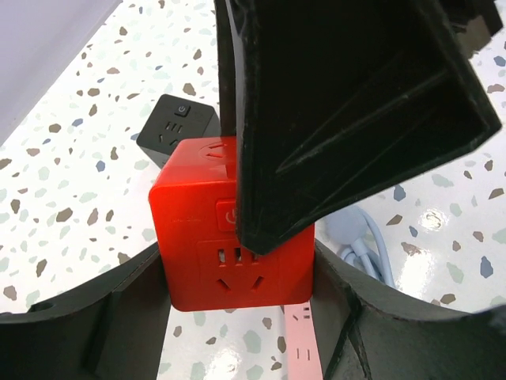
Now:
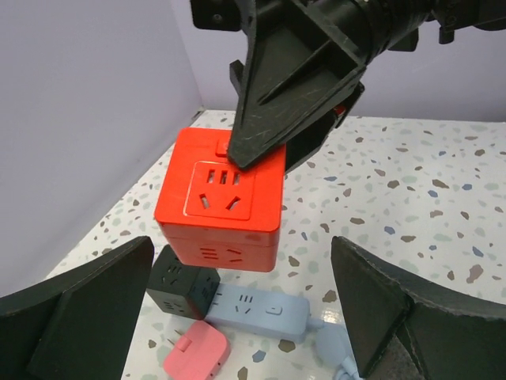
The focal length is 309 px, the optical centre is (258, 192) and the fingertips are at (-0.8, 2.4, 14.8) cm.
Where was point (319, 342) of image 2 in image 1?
[330, 221]
